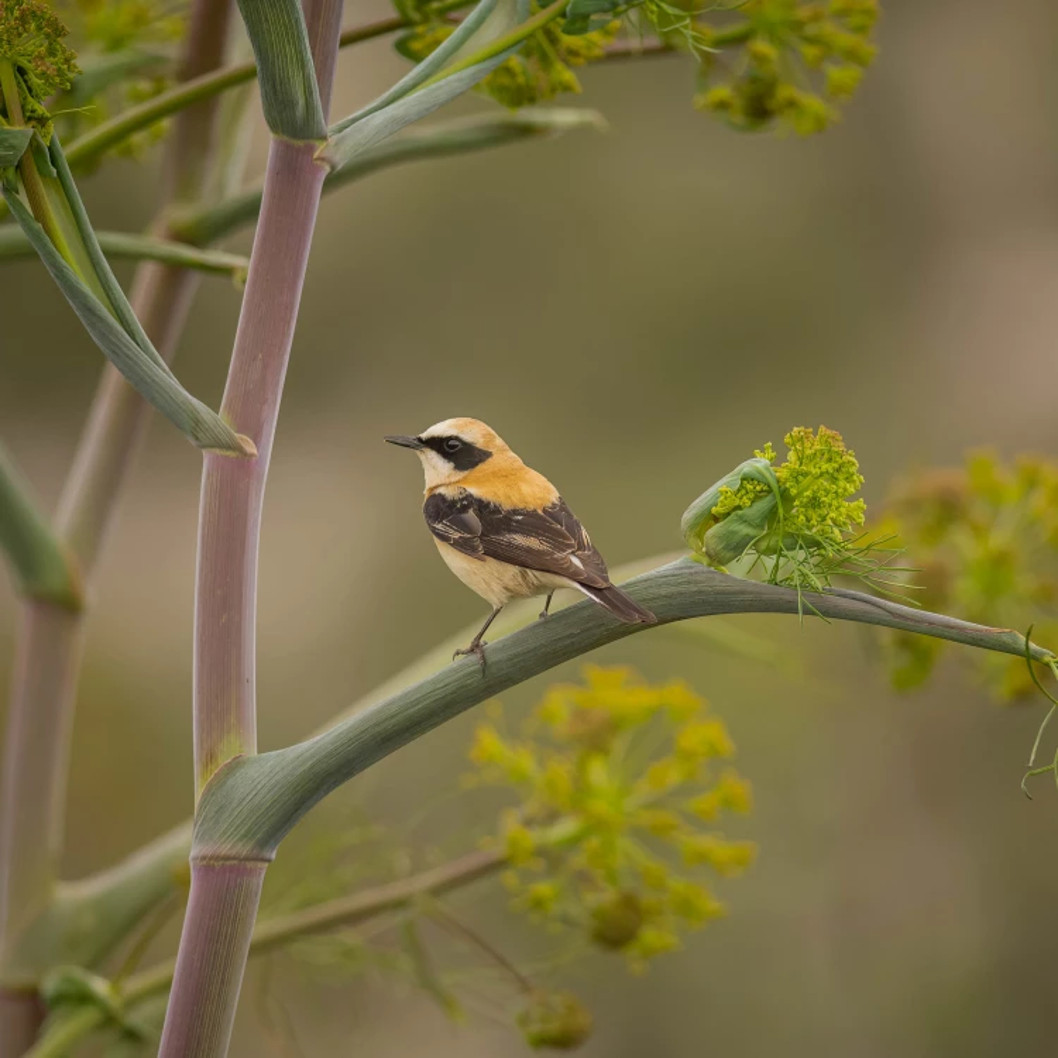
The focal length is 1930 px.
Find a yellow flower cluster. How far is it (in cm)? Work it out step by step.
Location: (618, 809)
Edge pixels: (570, 684), (669, 950)
Apparent size = √((669 - 570)² + (950 - 684)²) = 284 px
Physical size ≈ 13.5 cm
Depth = focal length · physical size / apparent size = 1930 · 13.5 / 284 = 91.7 cm
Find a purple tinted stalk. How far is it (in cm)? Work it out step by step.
Location: (246, 478)
Edge pixels: (201, 789), (291, 146)
Apparent size = √((291 - 201)² + (789 - 146)²) = 649 px
Physical size ≈ 22.8 cm
Depth = focal length · physical size / apparent size = 1930 · 22.8 / 649 = 67.8 cm
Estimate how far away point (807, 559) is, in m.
0.656
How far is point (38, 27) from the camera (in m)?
0.616
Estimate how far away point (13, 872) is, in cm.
87.2
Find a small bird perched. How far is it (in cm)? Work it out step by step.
Location: (507, 526)
Edge pixels: (419, 436), (625, 622)
Apparent size = √((625 - 419)² + (622 - 436)²) = 278 px
Physical size ≈ 12.4 cm
Depth = focal length · physical size / apparent size = 1930 · 12.4 / 278 = 86.1 cm
